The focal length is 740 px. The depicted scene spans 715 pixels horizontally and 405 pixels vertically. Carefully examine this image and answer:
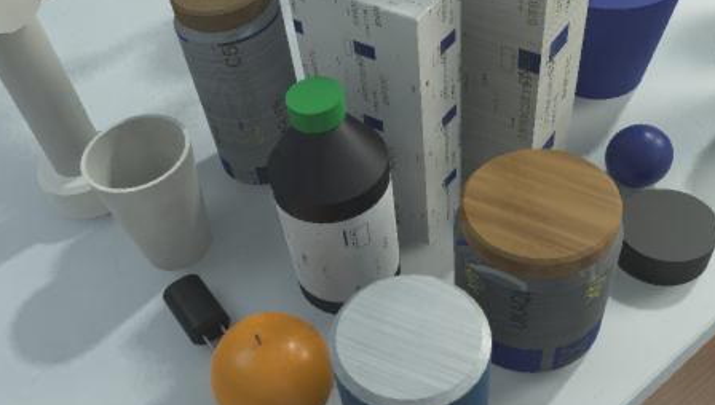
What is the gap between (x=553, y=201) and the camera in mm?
381

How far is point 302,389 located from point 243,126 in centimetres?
20.7

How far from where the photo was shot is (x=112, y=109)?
651 mm

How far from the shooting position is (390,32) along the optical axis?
39.6 centimetres

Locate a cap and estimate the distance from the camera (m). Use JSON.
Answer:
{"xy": [667, 236], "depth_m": 0.459}

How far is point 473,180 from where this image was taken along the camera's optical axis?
397 millimetres

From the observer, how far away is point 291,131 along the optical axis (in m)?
0.401

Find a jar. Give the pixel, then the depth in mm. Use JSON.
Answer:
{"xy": [237, 59], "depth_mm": 476}

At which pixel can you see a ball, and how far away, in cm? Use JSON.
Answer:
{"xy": [639, 155], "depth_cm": 49.1}

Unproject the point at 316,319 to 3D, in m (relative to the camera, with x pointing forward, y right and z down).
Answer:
(0.475, -0.027, 0.076)

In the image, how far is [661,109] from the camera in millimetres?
571

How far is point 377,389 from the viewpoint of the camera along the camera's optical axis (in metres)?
0.314

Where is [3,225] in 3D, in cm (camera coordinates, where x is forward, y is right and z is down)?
(56.8, -27.7, 1.8)

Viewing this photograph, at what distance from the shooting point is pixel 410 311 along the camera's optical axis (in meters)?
0.339

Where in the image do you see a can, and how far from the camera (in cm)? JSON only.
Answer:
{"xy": [414, 383], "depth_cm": 31.4}

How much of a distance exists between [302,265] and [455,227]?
0.337ft

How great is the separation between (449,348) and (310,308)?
173 mm
